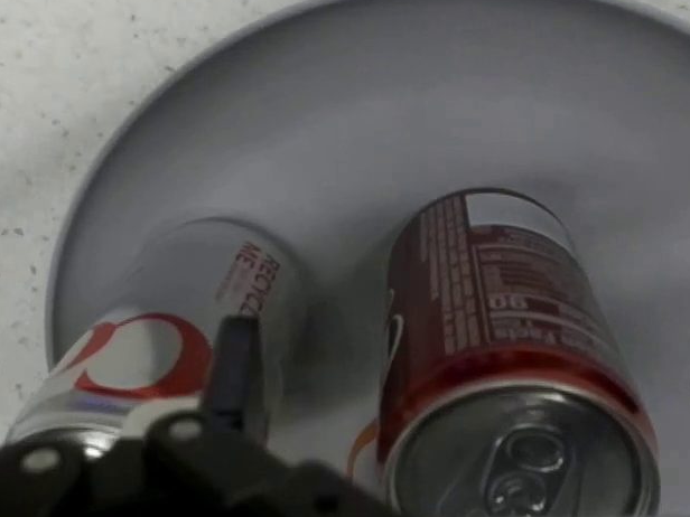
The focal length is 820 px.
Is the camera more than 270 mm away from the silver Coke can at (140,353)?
No
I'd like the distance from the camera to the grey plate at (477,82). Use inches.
9.1 in
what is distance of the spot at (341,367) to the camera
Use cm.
28.0 cm
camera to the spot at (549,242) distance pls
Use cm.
21.8 cm
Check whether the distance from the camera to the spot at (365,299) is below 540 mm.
Yes
